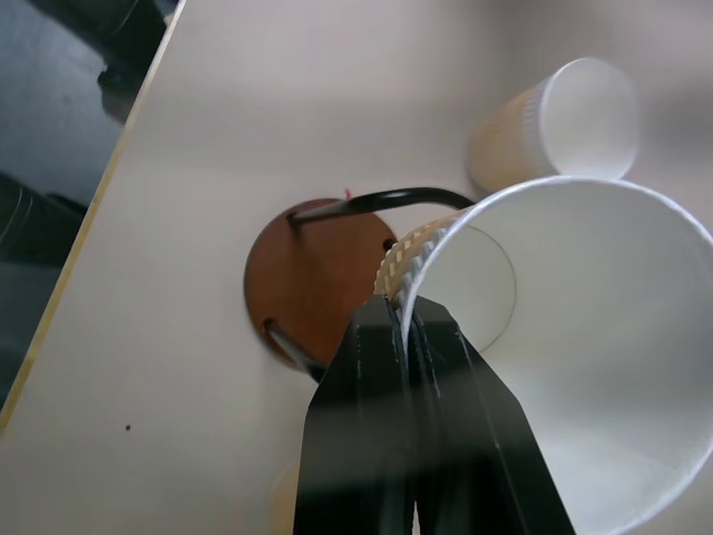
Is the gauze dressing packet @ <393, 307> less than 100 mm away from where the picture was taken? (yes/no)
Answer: I don't see any gauze dressing packet in this image.
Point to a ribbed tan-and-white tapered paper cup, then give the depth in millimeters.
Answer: <557, 357>, 130 mm
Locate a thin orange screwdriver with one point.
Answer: I can't spot any thin orange screwdriver.
